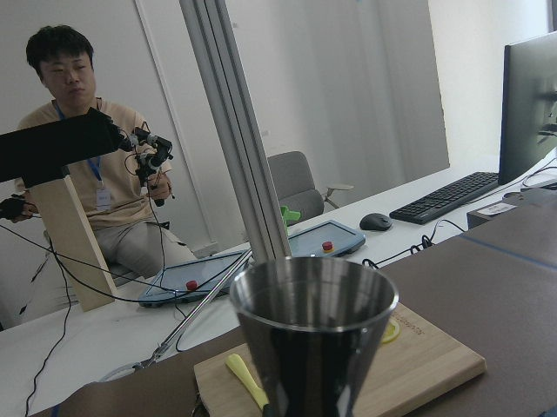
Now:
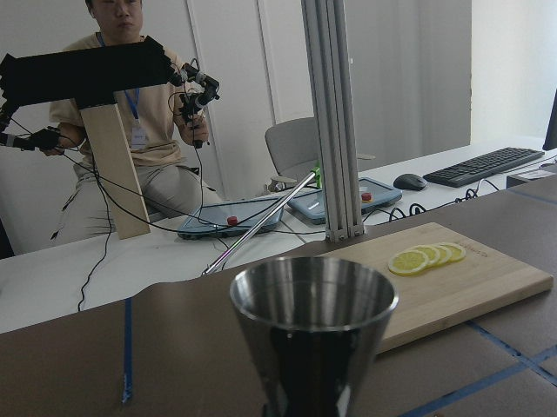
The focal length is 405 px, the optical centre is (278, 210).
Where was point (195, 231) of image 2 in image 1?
[154, 300]
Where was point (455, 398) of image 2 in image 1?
out of view
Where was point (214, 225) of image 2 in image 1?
[173, 292]
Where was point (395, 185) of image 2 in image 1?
[361, 226]
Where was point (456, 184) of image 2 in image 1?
[421, 221]
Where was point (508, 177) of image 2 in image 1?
[468, 214]
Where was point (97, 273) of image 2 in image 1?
[53, 356]
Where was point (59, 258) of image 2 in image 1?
[20, 339]
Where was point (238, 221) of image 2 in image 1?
[198, 284]
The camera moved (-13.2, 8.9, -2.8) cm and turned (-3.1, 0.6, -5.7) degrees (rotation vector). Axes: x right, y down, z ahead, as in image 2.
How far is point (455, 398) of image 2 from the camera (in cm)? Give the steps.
Same point in image 1: out of view, so can't triangulate
Depth ≈ 38.8 cm
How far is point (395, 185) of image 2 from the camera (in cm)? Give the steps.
Same point in image 1: (361, 226)
Lens distortion: small
Without the rotation = (361, 226) rotated by (3.1, -0.6, 5.7) degrees = (356, 212)
Parallax in x = 356 - 395 = -39 px
Pixels from centre = 356 - 278 = 78 px
Depth = (focal length · move right - pixels from centre · move ahead) / parallax = (405 · (-13.2) - 78 · (-2.8)) / (-39) = (-5346 - (-218.4)) / (-39) = -5127.6 / (-39) = 131.5 cm
